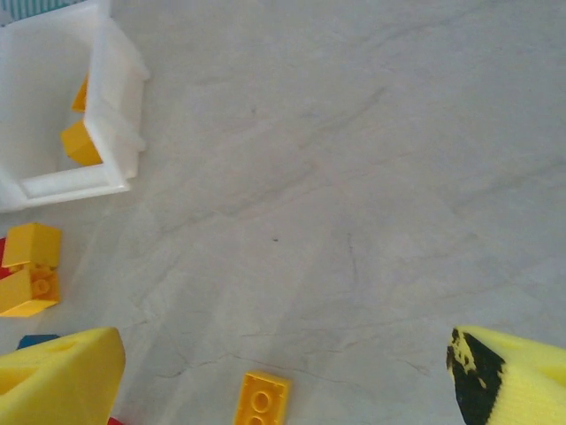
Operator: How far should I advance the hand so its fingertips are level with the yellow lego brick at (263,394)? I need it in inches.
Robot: Still 3.7 inches.
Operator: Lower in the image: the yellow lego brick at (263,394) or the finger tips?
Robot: The yellow lego brick at (263,394) is lower in the image.
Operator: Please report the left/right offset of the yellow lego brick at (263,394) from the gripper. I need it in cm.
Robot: Roughly 1.2 centimetres left for the yellow lego brick at (263,394).
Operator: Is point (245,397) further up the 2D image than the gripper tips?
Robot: No.
